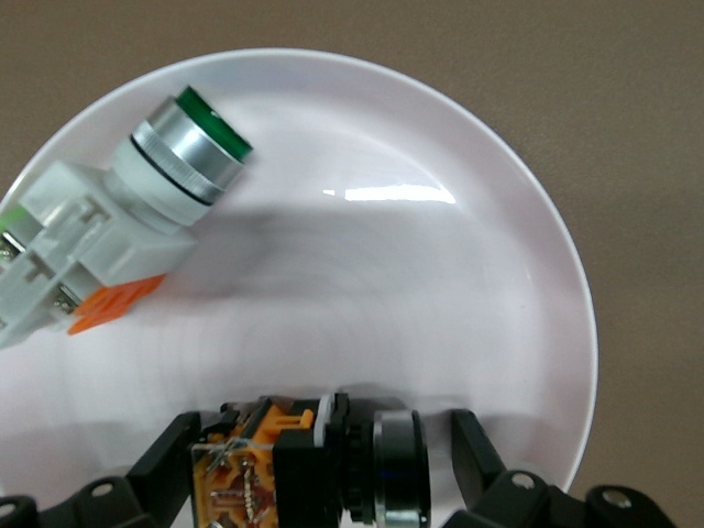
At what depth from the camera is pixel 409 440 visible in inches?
4.89

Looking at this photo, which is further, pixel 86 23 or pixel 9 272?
pixel 86 23

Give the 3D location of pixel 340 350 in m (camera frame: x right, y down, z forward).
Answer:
(-0.005, 0.028, 0.140)

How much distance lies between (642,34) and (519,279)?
0.278 feet

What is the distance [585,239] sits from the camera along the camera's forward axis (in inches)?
5.44

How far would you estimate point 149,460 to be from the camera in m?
0.119

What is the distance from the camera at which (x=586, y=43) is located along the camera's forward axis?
0.131 meters

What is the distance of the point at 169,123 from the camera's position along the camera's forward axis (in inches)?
4.25

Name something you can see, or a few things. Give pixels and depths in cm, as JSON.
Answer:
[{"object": "orange switch", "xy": [319, 469], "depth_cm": 11.6}, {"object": "green-white-silver switch", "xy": [132, 230], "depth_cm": 10.6}, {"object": "pink plate", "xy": [440, 275], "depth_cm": 13.5}]

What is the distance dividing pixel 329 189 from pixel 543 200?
0.062m

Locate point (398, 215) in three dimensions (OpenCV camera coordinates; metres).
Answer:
(0.014, -0.016, 0.132)

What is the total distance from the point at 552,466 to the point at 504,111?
0.368 feet

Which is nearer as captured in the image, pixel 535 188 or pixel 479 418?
pixel 535 188

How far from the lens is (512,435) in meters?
0.137

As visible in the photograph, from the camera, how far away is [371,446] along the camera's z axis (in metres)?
0.125

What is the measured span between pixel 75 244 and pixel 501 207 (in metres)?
0.113

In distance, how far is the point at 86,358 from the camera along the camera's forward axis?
13.7 centimetres

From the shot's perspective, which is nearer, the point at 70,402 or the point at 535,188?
the point at 535,188
